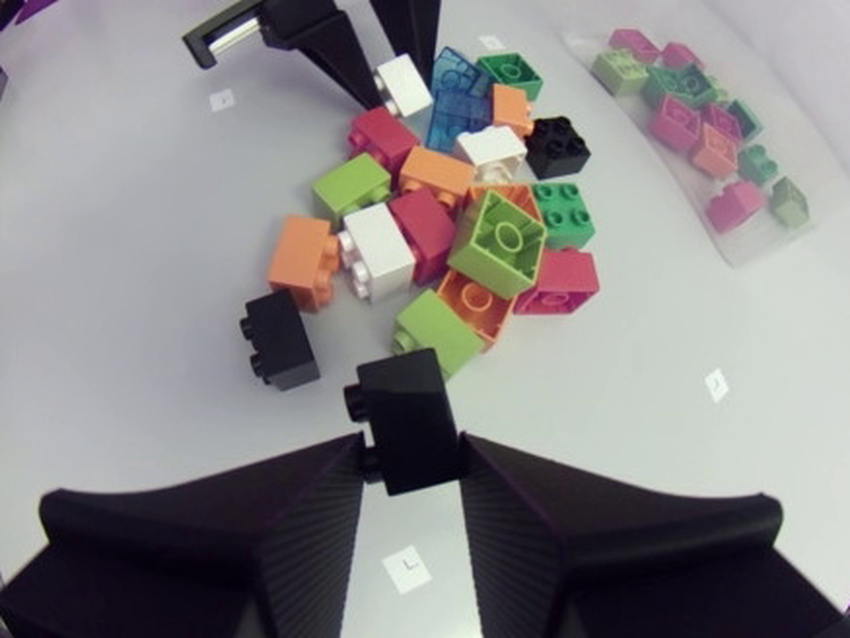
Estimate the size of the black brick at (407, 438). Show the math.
True span ≈ 3.0 cm
Endpoints: (385, 358), (420, 486)
Span in the image = √((420 - 385)² + (486 - 358)²) = 133 px
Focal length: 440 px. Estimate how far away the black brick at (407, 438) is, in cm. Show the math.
Distance = focal length · true span / span in the image = 440 · 3.0 / 133 = 9.9 cm
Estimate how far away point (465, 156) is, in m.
0.203
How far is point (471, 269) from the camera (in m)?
0.173
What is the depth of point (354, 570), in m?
0.165
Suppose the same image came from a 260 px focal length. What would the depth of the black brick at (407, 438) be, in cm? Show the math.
Distance = focal length · true span / span in the image = 260 · 3.0 / 133 = 5.9 cm
